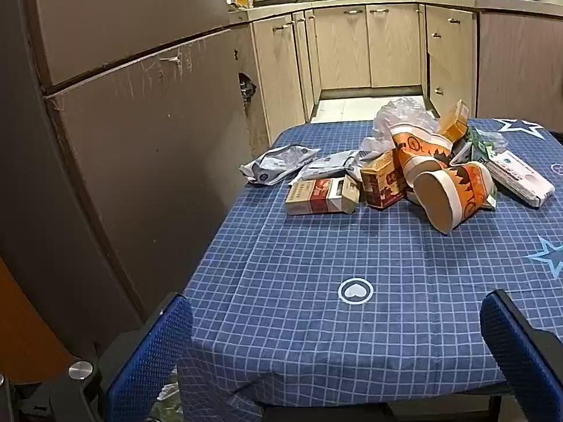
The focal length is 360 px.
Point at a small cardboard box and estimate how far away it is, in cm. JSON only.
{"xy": [317, 195], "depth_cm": 48.3}
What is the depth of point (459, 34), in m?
1.302
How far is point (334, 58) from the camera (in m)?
2.683
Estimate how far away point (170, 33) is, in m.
0.561
